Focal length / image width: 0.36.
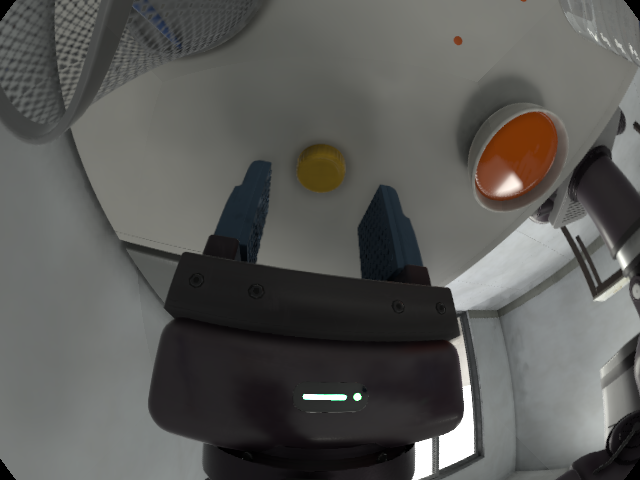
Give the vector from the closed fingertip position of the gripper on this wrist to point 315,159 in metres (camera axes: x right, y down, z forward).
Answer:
(-0.003, -0.024, 0.003)

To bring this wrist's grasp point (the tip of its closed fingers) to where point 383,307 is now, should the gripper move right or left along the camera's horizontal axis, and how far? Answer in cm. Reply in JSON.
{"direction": "right", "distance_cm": 1.9}

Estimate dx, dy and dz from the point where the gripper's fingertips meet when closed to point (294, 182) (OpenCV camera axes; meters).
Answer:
(-0.018, -0.017, 0.033)

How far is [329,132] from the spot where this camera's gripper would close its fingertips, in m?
0.042

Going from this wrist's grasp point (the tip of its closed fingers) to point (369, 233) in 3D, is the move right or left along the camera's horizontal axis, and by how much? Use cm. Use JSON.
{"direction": "right", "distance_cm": 2.6}

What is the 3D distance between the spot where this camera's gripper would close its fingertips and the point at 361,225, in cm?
3.1

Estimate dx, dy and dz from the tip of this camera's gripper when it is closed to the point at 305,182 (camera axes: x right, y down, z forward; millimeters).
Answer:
(-9, -13, 17)

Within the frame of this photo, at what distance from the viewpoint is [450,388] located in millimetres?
53

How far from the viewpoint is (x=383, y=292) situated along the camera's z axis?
7.1cm

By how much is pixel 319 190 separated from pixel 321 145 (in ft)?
0.098

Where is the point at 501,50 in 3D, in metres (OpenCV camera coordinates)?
(0.103, -0.107, 0.071)

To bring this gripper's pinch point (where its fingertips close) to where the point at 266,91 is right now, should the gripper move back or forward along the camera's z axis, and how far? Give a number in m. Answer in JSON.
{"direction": "back", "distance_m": 0.020}

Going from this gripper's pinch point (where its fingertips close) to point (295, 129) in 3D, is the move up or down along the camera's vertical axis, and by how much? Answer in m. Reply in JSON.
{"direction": "up", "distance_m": 0.043}

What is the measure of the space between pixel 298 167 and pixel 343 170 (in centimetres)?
2.8

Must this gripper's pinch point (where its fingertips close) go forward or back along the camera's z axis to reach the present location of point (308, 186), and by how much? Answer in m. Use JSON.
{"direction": "forward", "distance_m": 0.020}

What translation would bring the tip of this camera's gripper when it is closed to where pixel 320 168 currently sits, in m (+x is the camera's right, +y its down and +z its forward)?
(0.000, -0.020, 0.008)

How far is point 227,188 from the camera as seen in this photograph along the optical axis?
0.167 metres

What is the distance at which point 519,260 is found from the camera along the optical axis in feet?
5.581

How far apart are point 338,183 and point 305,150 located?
3.0cm

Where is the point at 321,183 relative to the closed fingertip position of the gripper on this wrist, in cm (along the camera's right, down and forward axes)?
(0.1, -1.3, 1.8)
